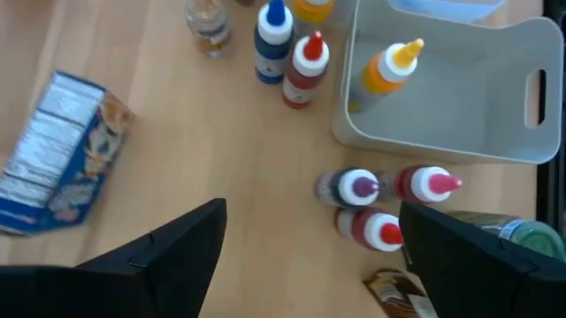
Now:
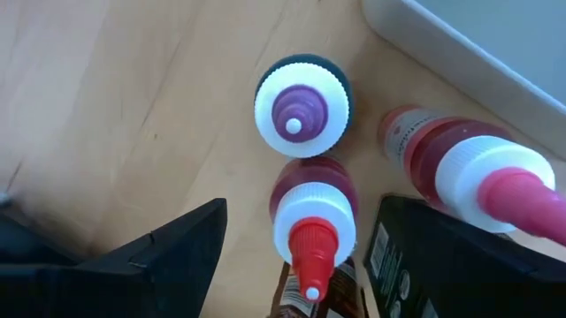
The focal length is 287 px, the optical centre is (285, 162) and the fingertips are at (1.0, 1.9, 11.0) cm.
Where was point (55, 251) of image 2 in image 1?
out of view
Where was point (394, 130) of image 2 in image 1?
[382, 185]
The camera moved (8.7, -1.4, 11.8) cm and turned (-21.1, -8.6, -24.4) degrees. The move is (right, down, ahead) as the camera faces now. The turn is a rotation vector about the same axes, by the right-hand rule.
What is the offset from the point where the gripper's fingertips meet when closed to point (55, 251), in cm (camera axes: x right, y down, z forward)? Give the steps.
Same point in image 1: out of view, so can't triangulate
Estimated depth ~ 20.1 cm
Right of the camera ~ -16.4 cm
Down from the camera ~ 6.3 cm
Offset = (right, down, depth) - fingertips = (-16.4, 6.3, 20.1) - (1.0, 1.9, 11.0) = (-17.4, 4.4, 9.1) cm
If I closed now, would that point be between the fingertips? no
